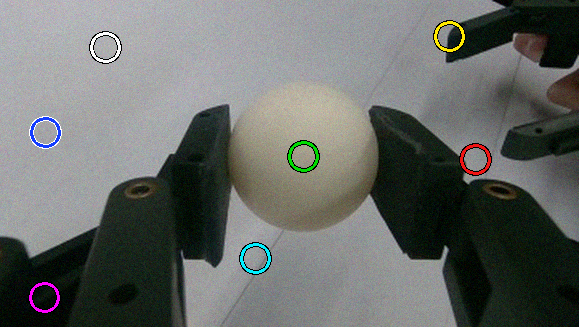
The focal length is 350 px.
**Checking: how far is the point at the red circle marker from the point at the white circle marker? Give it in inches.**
10.1 inches.

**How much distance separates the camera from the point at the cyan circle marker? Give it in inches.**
6.7 inches.

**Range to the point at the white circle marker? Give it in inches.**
8.6 inches.

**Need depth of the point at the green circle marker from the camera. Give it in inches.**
3.5 inches.

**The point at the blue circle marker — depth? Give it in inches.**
7.0 inches.

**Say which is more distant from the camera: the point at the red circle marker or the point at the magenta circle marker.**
The point at the red circle marker.

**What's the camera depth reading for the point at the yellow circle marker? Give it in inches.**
8.5 inches.

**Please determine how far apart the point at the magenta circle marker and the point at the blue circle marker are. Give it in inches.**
5.9 inches.

